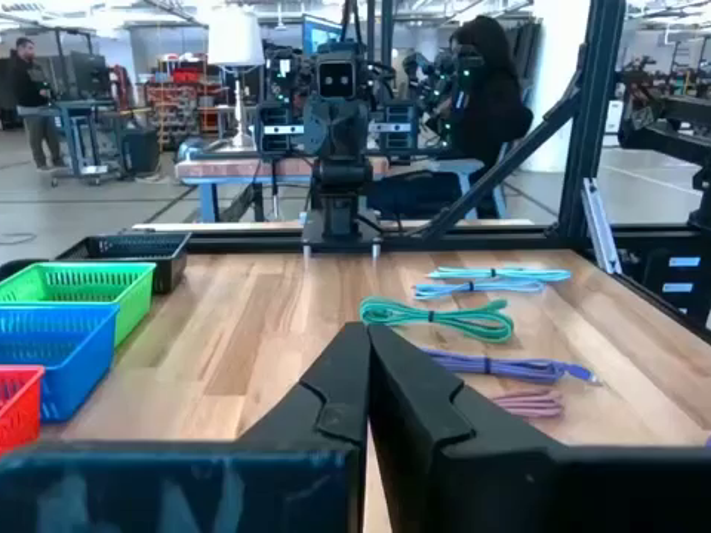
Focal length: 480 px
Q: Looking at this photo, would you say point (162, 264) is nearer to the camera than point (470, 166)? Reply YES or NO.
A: YES
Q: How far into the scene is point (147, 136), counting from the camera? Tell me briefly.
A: Along the camera's viewing axis, point (147, 136) is 193.4 in out.
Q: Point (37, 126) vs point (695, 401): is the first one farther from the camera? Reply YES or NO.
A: YES
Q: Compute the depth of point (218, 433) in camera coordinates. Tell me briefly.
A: Along the camera's viewing axis, point (218, 433) is 14.3 in out.
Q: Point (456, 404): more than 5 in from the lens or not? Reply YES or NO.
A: NO
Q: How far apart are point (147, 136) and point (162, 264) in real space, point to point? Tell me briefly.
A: The straight-line distance between point (147, 136) and point (162, 264) is 193.9 in.
